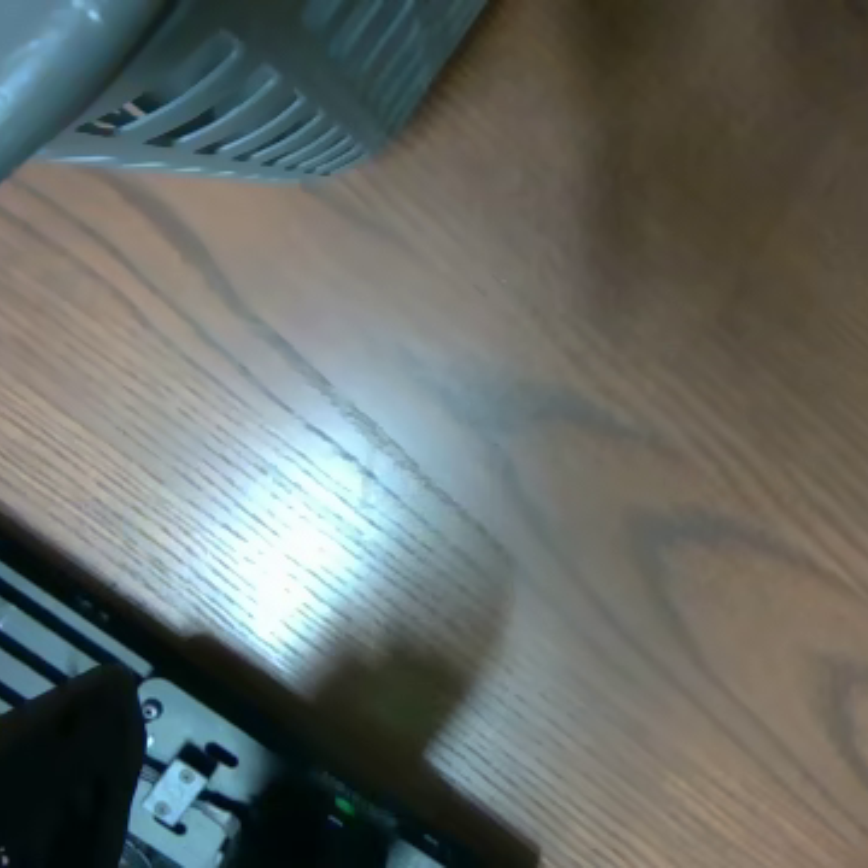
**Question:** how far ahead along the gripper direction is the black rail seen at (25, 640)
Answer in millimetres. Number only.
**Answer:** 190

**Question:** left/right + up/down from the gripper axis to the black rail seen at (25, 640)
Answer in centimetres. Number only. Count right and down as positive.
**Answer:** [-21.0, 15.4]

